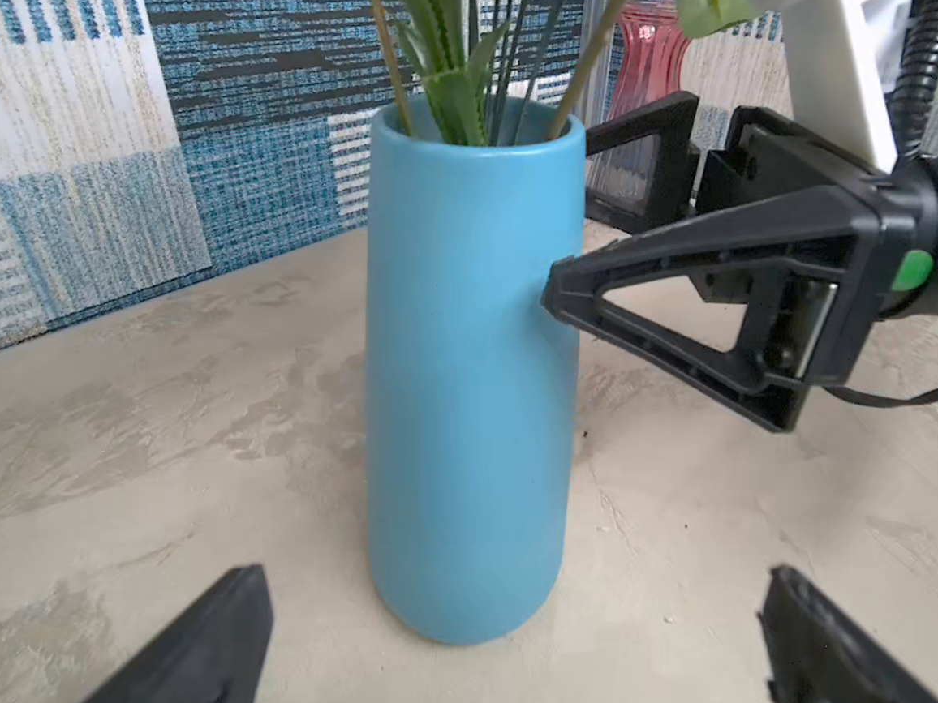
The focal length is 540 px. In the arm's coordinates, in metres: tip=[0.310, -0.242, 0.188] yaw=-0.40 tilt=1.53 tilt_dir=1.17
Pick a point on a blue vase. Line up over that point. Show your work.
Blue vase: pixel (473, 212)
Where the gripper would land: below the picture
Error right in the picture ~ -0.010 m
Error up in the picture ~ 0.097 m
Picture right, in the arm's axes = (cos(yaw), sin(yaw)) = (cos(-0.40), sin(-0.40)) = (0.921, -0.389)
Picture up, in the arm's axes = (-sin(yaw), cos(yaw)) = (0.389, 0.921)
Move = error right * picture right + error up * picture up = -0.010 * (0.921, -0.389) + 0.097 * (0.389, 0.921) = (0.029, 0.093) m
Target = tip + move = (0.310, -0.242) + (0.029, 0.093) = (0.339, -0.149) m
Distance to move = sqrt(0.029**2 + 0.093**2) = 0.097 m
Lined up to begin with (within 0.02 m)? 0.097 >= 0.02, so no
